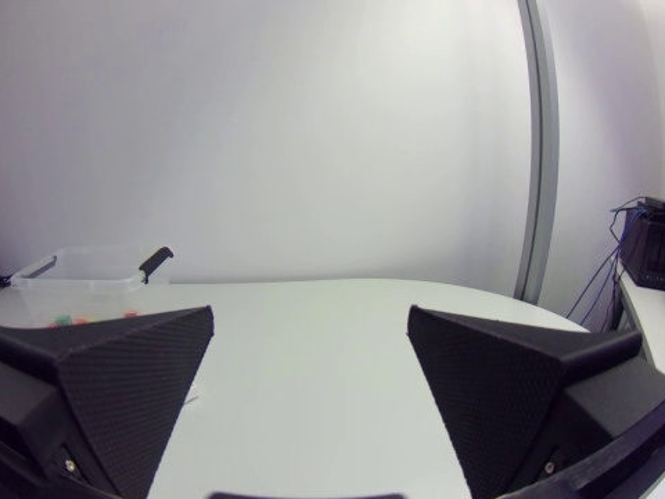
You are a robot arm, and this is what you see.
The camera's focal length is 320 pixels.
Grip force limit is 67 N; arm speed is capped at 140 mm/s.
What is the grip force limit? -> 67 N
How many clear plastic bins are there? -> One
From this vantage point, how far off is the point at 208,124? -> 67.7 cm.
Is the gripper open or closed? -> Open
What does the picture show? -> A view between two black gripper fingers over a mostly bare white table, with a clear plastic bin at the left and dark equipment with cables at the right.
